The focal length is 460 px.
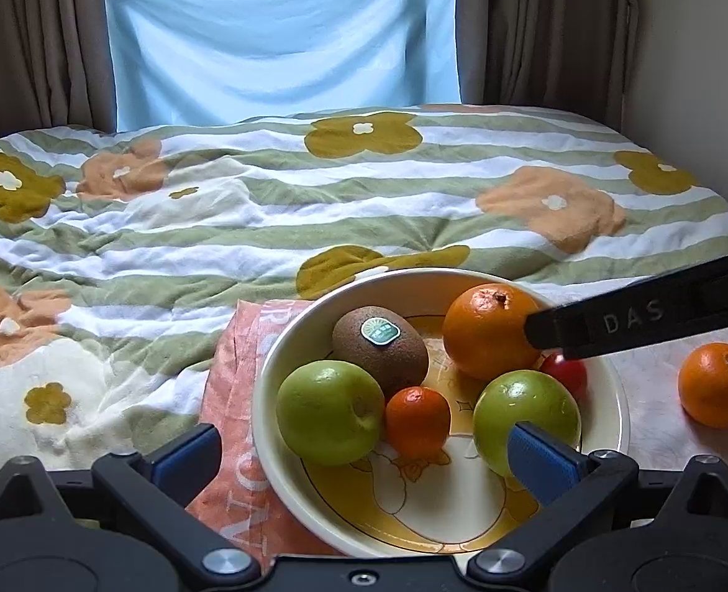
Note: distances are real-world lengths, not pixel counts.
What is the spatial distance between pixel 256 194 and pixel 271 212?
65 millimetres

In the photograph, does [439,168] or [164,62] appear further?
[164,62]

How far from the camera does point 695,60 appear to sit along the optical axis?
0.90 metres

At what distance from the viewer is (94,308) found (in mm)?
658

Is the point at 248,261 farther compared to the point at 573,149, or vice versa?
the point at 573,149

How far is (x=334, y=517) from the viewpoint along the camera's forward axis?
0.20 meters

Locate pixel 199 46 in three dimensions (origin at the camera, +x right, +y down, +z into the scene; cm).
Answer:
(-51.7, -79.7, 125.5)

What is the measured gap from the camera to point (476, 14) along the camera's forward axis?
46.95 inches

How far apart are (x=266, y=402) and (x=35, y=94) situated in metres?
1.44

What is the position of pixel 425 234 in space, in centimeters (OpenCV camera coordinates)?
(10.2, -10.2, 75.7)

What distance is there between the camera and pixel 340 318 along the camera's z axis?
28.5 cm

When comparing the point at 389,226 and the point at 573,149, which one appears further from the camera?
the point at 573,149

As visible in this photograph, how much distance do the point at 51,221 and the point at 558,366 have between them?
3.222ft

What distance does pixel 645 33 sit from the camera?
1.07 meters

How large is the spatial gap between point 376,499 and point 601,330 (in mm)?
137

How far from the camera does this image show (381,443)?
0.786 ft

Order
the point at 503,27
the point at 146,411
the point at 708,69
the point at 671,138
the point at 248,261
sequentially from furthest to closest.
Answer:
the point at 503,27, the point at 671,138, the point at 708,69, the point at 248,261, the point at 146,411

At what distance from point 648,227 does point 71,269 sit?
107.8 cm

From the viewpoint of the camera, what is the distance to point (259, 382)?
237 mm

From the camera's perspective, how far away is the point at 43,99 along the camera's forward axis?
1.07m

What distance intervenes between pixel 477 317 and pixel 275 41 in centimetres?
136.2

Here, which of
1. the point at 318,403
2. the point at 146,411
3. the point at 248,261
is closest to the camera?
the point at 318,403

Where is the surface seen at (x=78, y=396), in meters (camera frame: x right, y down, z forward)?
(-0.363, 0.122, 0.498)
